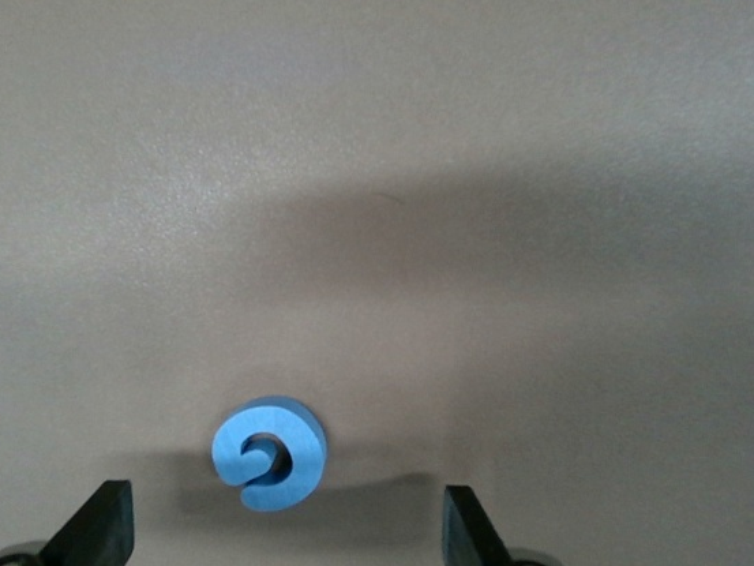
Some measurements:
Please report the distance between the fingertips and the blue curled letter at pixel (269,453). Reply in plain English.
The gap from the gripper tips to the blue curled letter at pixel (269,453) is around 2.4 cm.
